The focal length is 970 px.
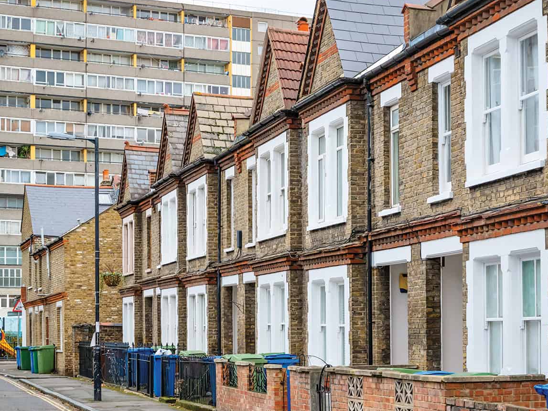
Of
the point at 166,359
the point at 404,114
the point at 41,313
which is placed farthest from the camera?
the point at 41,313

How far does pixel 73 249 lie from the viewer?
4510cm

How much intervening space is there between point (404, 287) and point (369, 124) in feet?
11.0

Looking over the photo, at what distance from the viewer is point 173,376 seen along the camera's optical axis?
26.9 meters

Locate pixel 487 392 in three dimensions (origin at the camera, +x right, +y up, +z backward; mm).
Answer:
(2594, -2266, -11821)

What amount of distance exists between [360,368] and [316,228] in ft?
18.6

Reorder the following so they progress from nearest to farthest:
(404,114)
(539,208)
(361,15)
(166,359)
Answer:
1. (539,208)
2. (404,114)
3. (361,15)
4. (166,359)

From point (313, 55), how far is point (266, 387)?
7.94 m

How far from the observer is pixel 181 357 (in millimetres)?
25907

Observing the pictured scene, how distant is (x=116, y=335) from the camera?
42.6 meters

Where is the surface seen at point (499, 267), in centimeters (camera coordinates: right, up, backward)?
(336, -92, -1450)

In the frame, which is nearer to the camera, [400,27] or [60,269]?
[400,27]

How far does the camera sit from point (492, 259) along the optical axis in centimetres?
1462

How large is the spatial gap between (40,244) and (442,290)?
42.1 m

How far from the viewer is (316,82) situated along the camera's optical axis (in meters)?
21.9

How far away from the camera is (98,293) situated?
29043mm

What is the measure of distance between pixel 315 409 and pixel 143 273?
2355 cm

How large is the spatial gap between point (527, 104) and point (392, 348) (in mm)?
6789

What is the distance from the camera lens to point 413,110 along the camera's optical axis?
57.8ft

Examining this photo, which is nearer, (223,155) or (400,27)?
(400,27)

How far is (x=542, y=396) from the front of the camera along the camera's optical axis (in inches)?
475

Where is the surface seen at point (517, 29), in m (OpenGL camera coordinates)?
(3.46, 2.50, -13.82)

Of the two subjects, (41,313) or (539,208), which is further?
(41,313)
